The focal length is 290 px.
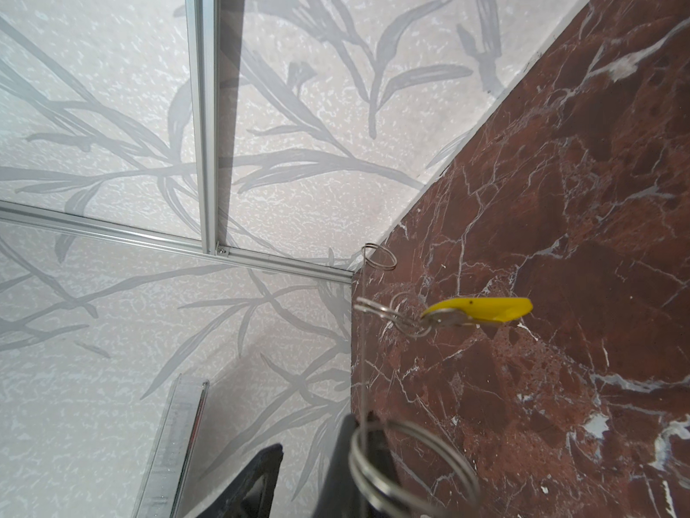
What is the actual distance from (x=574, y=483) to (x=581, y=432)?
0.131 feet

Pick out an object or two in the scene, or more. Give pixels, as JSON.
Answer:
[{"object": "yellow tag", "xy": [478, 309]}, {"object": "keyring", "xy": [404, 320]}]

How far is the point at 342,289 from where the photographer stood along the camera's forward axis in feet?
2.942

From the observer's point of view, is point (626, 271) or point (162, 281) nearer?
point (626, 271)

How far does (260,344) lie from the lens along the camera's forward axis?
2.472 feet

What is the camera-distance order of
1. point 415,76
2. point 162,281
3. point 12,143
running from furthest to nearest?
point 162,281
point 12,143
point 415,76

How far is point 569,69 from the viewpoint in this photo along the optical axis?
305 mm

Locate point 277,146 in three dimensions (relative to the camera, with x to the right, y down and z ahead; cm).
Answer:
(-12.1, -18.8, 52.9)

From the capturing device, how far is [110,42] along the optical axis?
0.401 metres

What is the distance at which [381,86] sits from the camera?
1.419 feet

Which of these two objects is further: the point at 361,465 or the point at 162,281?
the point at 162,281

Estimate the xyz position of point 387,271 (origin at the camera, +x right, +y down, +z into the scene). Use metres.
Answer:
(0.093, 0.026, 0.642)

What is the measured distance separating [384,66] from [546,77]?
0.665 ft

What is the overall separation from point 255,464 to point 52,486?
2.184ft

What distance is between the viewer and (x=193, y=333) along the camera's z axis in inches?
28.07

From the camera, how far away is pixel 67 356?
61.7 cm

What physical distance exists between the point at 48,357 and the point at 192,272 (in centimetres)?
29.9

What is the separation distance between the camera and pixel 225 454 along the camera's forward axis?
0.635 m
